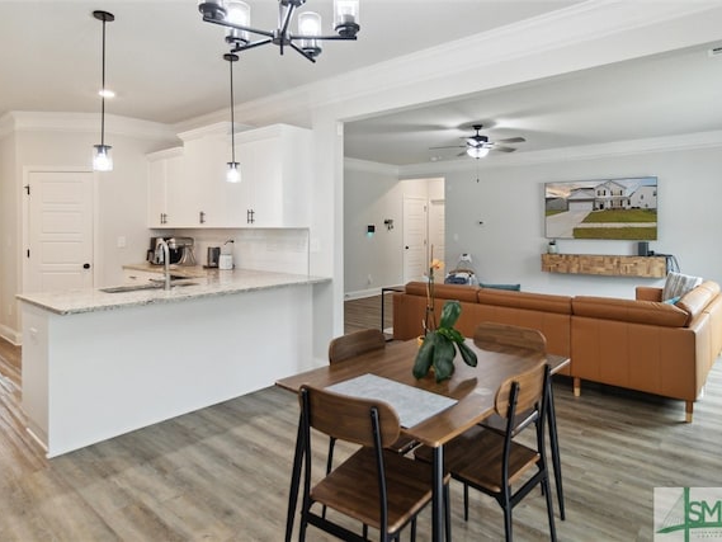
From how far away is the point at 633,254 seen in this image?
709 cm

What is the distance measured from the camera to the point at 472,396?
1.78 metres

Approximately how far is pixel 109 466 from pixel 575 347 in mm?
3451

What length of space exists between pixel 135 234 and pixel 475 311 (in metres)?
4.34

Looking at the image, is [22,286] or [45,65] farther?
[22,286]

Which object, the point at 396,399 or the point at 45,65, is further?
the point at 45,65

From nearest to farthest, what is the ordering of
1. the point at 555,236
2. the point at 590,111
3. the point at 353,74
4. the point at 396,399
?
the point at 396,399 < the point at 353,74 < the point at 590,111 < the point at 555,236

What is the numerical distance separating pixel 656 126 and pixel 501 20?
419cm

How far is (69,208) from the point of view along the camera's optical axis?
18.9 ft

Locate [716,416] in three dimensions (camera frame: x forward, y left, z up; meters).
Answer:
(3.42, -2.65, -1.09)

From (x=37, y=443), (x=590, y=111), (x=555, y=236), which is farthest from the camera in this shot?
(x=555, y=236)

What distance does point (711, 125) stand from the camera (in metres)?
5.87

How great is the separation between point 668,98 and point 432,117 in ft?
7.98

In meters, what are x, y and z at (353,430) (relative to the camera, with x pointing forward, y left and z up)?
(1.52, 0.02, -0.52)

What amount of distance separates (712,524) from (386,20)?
331cm

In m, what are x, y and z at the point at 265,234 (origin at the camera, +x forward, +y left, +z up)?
(4.99, 1.00, 0.39)

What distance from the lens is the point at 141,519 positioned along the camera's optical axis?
2.33m

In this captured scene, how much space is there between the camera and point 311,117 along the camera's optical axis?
4.46 m

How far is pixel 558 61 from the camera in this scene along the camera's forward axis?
2886mm

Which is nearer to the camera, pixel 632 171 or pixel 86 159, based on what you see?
pixel 86 159

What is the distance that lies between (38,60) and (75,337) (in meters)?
2.38

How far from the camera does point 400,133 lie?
256 inches

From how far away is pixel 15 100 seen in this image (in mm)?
5055
